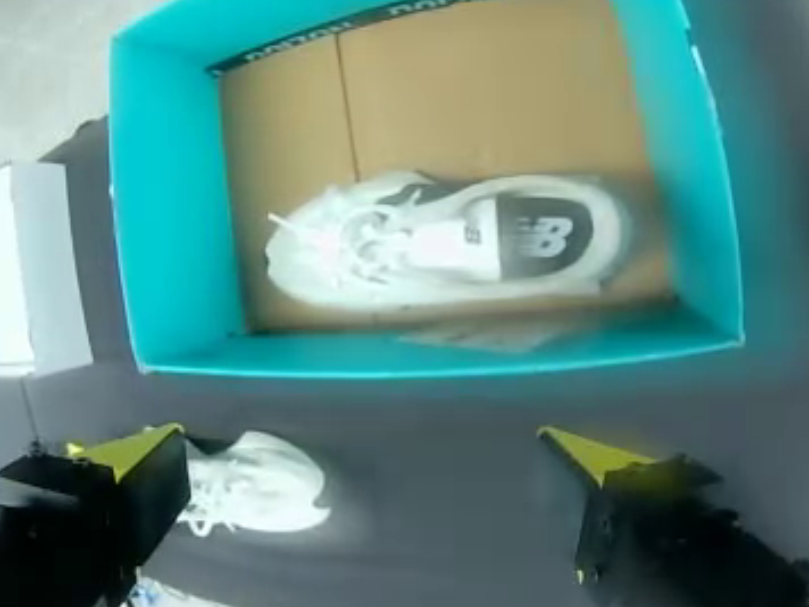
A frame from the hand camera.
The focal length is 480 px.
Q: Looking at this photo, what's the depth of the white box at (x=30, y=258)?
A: 0.529 metres
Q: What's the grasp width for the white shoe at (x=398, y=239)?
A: 0.078 metres
